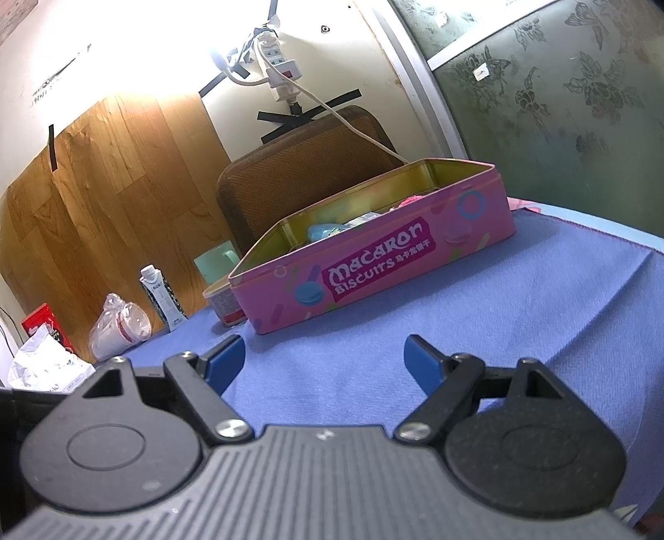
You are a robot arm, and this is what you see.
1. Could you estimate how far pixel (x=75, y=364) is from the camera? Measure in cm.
Pixel (x=75, y=364) has a depth from the camera of 39.2 centimeters.
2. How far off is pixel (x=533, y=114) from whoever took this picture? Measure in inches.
The distance between the lens and pixel (x=533, y=114) is 12.7 inches.
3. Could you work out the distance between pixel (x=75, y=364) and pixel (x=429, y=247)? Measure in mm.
The segment joining pixel (x=75, y=364) and pixel (x=429, y=247) has a length of 583 millimeters.
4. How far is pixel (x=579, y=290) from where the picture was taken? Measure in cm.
The z-distance from the camera to pixel (x=579, y=290) is 15.3 centimeters.
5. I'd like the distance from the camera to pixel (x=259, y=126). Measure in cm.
Along the camera's viewing axis, pixel (x=259, y=126) is 58.4 centimeters out.
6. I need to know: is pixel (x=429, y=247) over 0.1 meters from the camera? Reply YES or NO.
YES.
